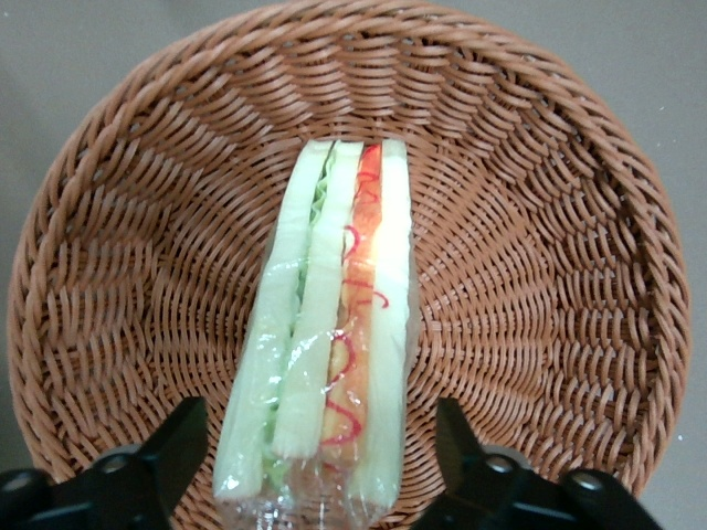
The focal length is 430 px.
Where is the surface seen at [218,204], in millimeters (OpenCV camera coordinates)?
(-68, -33, 212)

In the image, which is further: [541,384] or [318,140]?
[541,384]

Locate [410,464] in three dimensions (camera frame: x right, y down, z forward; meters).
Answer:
(0.030, 0.107, 0.235)

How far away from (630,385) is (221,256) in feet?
0.68

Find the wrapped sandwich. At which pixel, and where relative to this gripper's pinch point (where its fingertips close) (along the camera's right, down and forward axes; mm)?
(330, 331), offset (4, -33, -31)

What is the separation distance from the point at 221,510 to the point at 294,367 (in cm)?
4.0

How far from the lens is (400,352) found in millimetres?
135

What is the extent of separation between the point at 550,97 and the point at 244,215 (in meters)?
0.15

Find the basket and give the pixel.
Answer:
[552,221]

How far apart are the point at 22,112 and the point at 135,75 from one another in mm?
96

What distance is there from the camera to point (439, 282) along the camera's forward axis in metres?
0.22

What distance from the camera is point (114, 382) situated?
208mm

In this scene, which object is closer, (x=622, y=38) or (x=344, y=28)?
(x=344, y=28)

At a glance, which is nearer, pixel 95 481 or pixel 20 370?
pixel 95 481

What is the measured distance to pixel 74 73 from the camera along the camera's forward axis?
0.702 ft

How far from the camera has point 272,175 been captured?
0.686ft

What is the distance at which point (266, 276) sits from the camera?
0.14m

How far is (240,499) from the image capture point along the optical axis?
10.6 cm

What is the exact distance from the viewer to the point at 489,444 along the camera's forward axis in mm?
234
